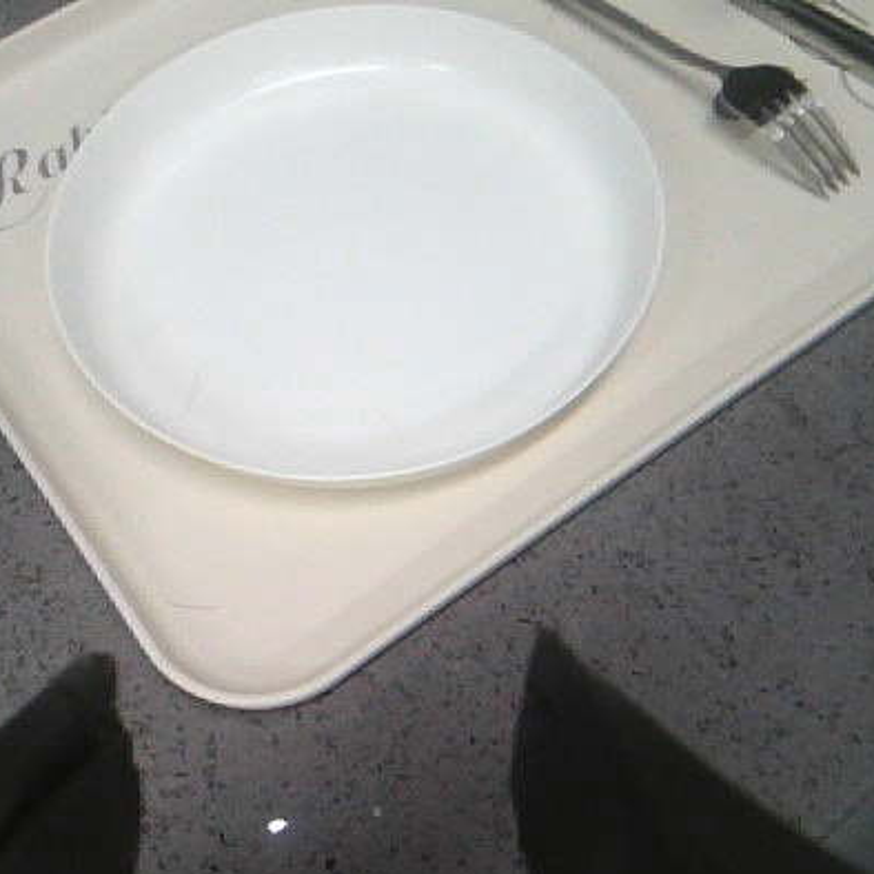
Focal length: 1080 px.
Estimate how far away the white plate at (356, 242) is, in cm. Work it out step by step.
Actual size ≈ 18.1 cm
Edge pixels: (49, 244), (659, 244)
Apparent size = 659 - 49 = 610 px
Distance from the camera = focal length · actual size / apparent size = 1080 · 18.1 / 610 = 32.0 cm
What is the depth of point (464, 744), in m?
0.264
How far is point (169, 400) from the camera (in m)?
0.317
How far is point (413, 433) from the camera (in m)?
0.304
